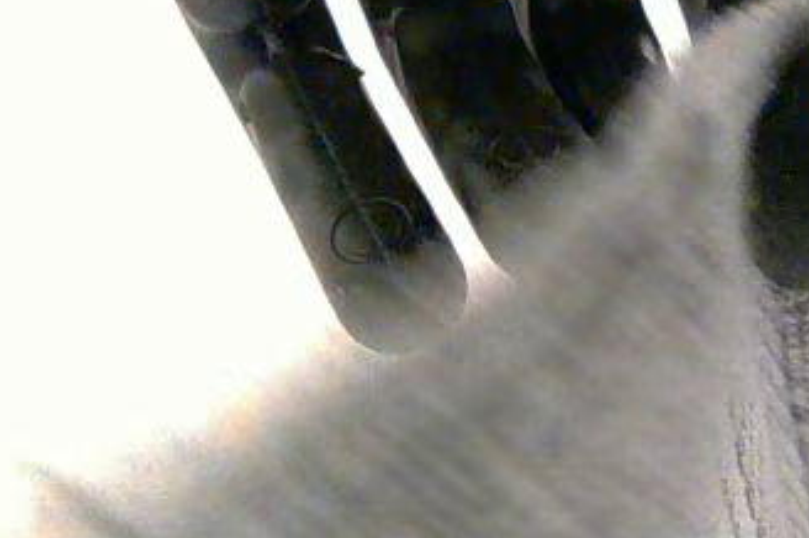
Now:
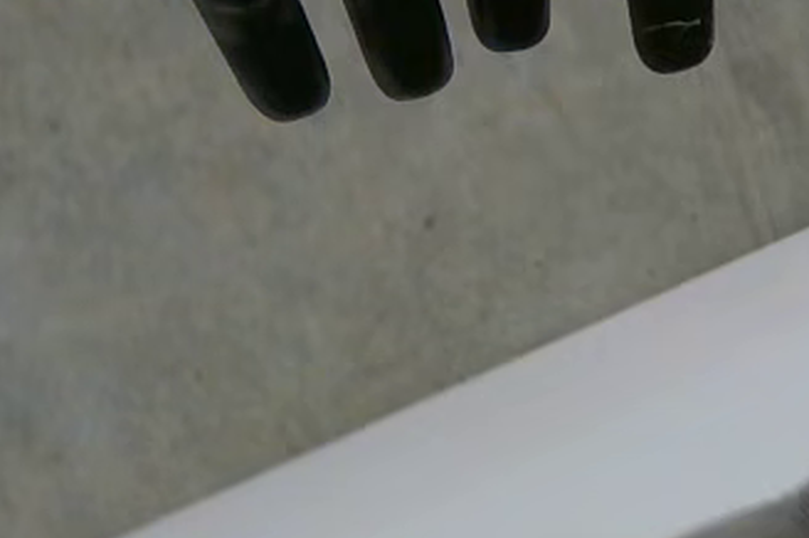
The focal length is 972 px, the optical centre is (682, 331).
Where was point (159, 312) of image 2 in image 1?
out of view
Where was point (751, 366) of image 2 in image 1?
out of view
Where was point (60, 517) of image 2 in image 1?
out of view
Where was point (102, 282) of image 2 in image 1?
out of view
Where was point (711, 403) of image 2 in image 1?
out of view
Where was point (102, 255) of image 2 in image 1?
out of view
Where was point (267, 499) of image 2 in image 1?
out of view
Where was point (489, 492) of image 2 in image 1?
out of view
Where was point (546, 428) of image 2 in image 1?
out of view
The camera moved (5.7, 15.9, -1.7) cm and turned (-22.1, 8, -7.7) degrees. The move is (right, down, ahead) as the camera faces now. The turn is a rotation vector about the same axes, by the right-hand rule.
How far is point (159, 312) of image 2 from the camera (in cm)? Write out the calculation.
Match in image 1: out of view, so can't triangulate
Estimated depth ≈ 53.8 cm
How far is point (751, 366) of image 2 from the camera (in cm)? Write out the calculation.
Match in image 1: out of view, so can't triangulate
Estimated depth ≈ 50.6 cm
